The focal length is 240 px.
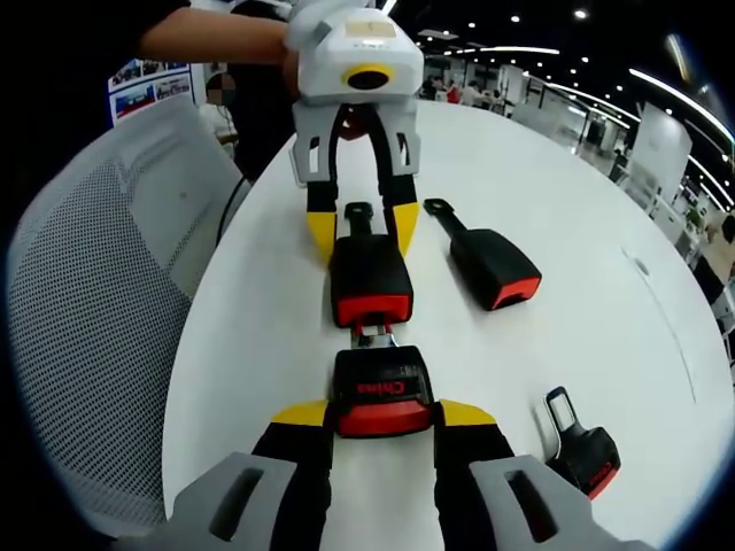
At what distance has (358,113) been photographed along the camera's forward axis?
0.158m

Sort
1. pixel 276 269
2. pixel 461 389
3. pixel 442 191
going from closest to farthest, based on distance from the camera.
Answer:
pixel 461 389, pixel 276 269, pixel 442 191

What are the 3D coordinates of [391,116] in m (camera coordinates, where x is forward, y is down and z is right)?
(0.151, -0.127, 0.011)

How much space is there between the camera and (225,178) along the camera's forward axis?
0.277 meters

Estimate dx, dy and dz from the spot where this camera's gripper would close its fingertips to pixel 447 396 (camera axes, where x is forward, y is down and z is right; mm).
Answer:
(8, 6, 39)

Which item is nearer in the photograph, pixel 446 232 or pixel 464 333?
pixel 464 333

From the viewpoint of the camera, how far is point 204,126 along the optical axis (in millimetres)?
219

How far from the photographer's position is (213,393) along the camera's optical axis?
12.6 centimetres

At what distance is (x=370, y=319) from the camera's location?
0.156m

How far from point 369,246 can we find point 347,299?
0.051m

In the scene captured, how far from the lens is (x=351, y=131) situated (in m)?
0.180

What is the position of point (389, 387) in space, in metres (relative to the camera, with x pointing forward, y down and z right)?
(0.107, 0.048, 0.007)

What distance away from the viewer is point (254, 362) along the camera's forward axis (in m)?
0.144

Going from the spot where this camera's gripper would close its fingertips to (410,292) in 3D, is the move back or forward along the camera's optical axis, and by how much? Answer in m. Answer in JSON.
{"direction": "forward", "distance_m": 0.026}

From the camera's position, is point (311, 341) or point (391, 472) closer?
point (391, 472)

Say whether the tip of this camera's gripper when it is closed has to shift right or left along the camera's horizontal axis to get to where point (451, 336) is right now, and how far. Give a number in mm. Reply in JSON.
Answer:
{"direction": "right", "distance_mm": 49}

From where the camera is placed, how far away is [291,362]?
146mm

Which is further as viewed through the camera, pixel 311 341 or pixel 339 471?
pixel 311 341

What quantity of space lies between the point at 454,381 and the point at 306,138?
0.193m

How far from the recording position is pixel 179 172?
207 mm

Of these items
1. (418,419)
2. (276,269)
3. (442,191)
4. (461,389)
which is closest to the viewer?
(418,419)

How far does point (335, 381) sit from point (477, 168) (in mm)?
412

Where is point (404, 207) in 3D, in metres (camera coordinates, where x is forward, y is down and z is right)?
(0.185, -0.061, 0.023)

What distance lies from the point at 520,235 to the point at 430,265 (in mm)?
132

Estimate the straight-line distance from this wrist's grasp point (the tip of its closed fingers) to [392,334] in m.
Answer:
0.041

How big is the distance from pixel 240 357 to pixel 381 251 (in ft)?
0.415

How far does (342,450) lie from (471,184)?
35.5 centimetres
